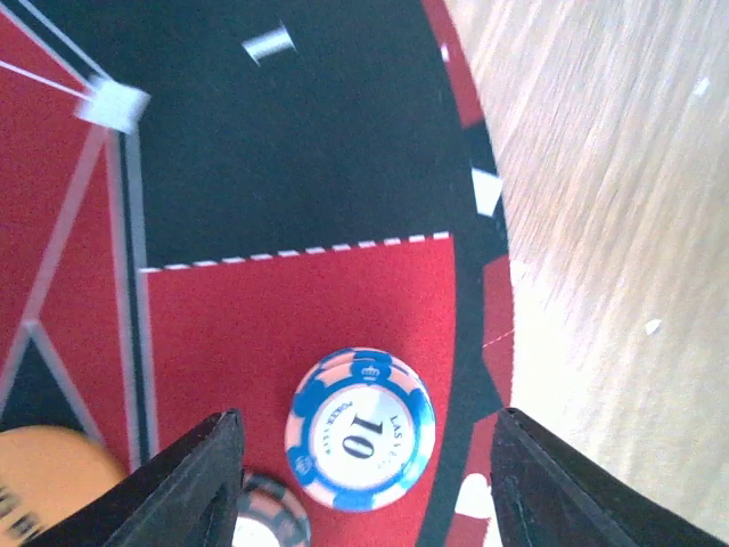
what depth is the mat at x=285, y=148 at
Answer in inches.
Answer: 5 inches
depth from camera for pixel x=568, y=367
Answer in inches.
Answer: 6 inches
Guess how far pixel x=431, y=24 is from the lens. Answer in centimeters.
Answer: 14 centimeters
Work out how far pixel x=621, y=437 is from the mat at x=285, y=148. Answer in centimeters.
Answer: 14 centimeters
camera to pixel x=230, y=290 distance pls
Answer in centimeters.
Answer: 13 centimeters
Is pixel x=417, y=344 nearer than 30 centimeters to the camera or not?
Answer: yes
